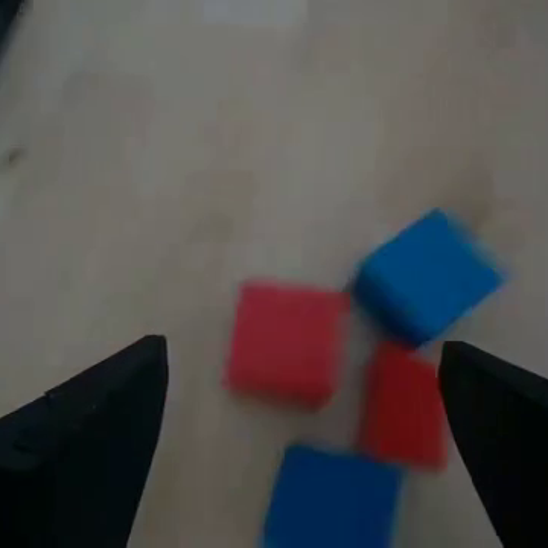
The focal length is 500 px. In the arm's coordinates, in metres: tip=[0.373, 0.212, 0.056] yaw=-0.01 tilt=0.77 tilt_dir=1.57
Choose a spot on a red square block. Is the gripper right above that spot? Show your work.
Red square block: at (285, 356)
Spot straight below the gripper: (297, 381)
Error right in the picture ≈ -0.003 m
Error up in the picture ≈ 0.006 m
Picture right, in the arm's axes = (cos(yaw), sin(yaw)) = (cos(-0.01), sin(-0.01)) = (1.000, -0.010)
Picture up, in the arm's axes = (-sin(yaw), cos(yaw)) = (0.010, 1.000)
Move = error right · picture right + error up · picture up = -0.003 · (1.000, -0.010) + 0.006 · (0.010, 1.000) = (-0.003, 0.006) m
Goal = tip + move = (0.373, 0.212) + (-0.003, 0.006) = (0.370, 0.218) m
Length of the move = √((-0.003)² + 0.006²) = 0.007 m
Lined up (within 0.02 m)? 0.007 < 0.02, so yes
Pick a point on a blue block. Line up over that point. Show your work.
Blue block: at (335, 489)
Spot straight below the gripper: (297, 381)
Error right in the picture ≈ 0.010 m
Error up in the picture ≈ -0.027 m
Picture right, in the arm's axes = (cos(yaw), sin(yaw)) = (cos(-0.01), sin(-0.01)) = (1.000, -0.010)
Picture up, in the arm's axes = (-sin(yaw), cos(yaw)) = (0.010, 1.000)
Move = error right · picture right + error up · picture up = 0.010 · (1.000, -0.010) + (-0.027) · (0.010, 1.000) = (0.010, -0.027) m
Goal = tip + move = (0.373, 0.212) + (0.010, -0.027) = (0.383, 0.185) m
Length of the move = √(0.010² + (-0.027)²) = 0.029 m
Lined up before moving (within 0.02 m)? 0.029 ≥ 0.02, so no
